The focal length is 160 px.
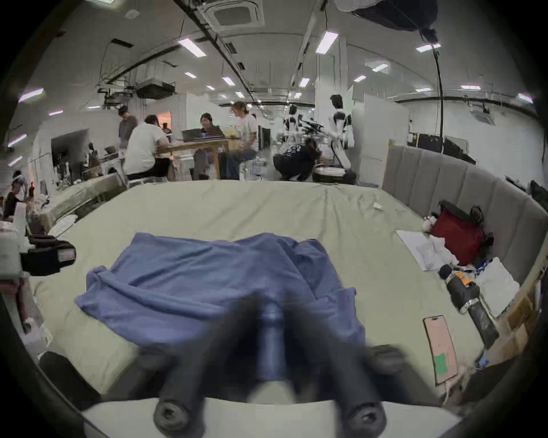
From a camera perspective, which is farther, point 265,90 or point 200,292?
point 265,90

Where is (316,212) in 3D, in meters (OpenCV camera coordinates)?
(0.171, -0.028, 0.643)

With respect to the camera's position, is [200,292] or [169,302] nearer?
[169,302]

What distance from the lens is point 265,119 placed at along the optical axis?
6.93 m

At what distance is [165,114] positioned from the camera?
493.7 cm

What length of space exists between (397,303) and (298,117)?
12.870 ft

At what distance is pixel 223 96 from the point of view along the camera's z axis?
20.238 feet

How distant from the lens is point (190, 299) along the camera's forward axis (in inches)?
10.14

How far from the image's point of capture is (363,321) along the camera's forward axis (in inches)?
9.41

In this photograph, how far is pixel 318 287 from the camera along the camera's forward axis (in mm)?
304

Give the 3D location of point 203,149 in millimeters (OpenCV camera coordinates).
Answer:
(-1099, -1078, 2225)

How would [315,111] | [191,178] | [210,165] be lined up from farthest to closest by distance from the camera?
[315,111], [191,178], [210,165]

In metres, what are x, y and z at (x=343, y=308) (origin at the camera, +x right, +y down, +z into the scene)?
(0.119, 0.154, 0.237)

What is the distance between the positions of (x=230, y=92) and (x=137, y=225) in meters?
8.38

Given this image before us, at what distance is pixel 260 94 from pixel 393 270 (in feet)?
28.67

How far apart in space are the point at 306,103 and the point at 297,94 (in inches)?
26.65

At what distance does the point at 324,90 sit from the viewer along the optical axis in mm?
4255

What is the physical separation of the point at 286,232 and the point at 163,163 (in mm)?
1976

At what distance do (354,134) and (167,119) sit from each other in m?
7.06

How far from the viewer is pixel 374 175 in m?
2.69

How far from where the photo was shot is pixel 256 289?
0.946ft

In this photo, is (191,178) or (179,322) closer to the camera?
(179,322)

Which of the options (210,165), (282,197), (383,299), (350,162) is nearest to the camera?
(383,299)
